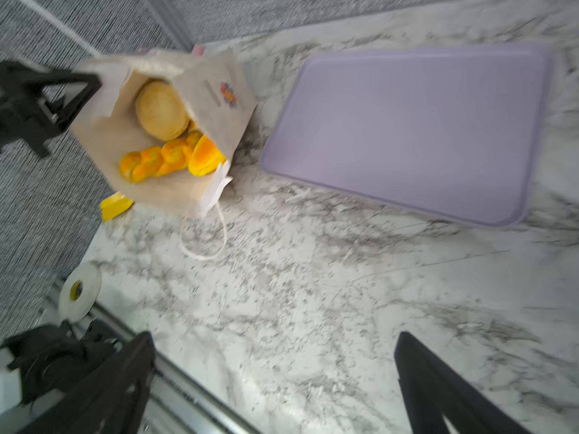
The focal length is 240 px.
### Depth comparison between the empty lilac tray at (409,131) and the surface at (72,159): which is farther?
The surface at (72,159).

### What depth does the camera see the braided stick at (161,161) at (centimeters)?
39.3 centimeters.

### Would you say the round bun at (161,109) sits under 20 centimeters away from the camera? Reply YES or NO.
NO.

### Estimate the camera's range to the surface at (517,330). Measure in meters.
0.270 meters.

